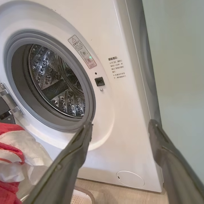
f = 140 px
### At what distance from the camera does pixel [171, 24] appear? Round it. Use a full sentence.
The distance from the camera to pixel [171, 24] is 22 centimetres.

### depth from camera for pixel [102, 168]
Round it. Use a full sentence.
Pixel [102, 168] is at a depth of 55 centimetres.

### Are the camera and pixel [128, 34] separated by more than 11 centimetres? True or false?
true

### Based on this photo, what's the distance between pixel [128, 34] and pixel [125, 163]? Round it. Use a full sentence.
The distance of pixel [128, 34] from pixel [125, 163] is about 40 centimetres.

